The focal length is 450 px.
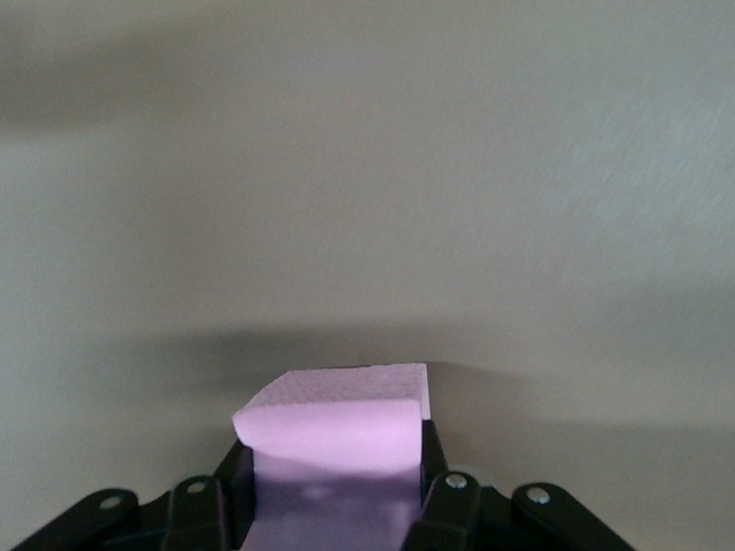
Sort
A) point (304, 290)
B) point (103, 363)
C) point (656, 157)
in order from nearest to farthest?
point (656, 157) → point (304, 290) → point (103, 363)

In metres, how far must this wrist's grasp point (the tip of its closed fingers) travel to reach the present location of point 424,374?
0.039

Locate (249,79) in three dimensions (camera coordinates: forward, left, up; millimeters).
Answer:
(211, 58, 94)

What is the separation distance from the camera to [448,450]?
193 millimetres

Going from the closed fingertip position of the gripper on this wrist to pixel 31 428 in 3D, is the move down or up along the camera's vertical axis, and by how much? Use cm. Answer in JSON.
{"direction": "down", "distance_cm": 2.6}

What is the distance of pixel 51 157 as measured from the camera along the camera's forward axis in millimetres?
240

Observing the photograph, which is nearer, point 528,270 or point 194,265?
point 528,270

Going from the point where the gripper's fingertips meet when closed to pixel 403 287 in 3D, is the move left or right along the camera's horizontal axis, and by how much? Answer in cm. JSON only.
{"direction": "right", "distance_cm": 2.5}

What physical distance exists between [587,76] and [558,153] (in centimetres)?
3.2

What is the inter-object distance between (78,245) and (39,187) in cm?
4.1

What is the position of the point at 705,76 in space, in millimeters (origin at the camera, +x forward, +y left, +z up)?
(166, -126, 76)

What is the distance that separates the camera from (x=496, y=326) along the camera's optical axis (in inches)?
7.36

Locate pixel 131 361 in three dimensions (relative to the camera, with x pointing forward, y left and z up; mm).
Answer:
(232, 125, -44)

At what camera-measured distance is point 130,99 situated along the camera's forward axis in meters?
0.227

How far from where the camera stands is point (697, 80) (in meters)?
0.167

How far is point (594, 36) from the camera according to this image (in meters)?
0.175

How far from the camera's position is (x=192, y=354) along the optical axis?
22.3cm

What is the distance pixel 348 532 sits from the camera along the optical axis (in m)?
0.126

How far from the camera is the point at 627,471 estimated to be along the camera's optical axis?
6.94 inches

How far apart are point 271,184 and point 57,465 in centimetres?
19.9

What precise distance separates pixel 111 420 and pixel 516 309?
0.215 metres

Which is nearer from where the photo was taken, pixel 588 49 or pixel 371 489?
pixel 371 489

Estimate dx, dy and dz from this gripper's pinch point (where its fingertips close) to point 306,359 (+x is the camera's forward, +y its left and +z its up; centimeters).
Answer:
(4.4, 1.9, 2.1)

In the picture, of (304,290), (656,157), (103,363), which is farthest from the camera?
(103,363)

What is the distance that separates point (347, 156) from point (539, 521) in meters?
0.157

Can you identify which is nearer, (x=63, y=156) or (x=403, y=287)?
(x=403, y=287)

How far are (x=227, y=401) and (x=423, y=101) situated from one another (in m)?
0.168
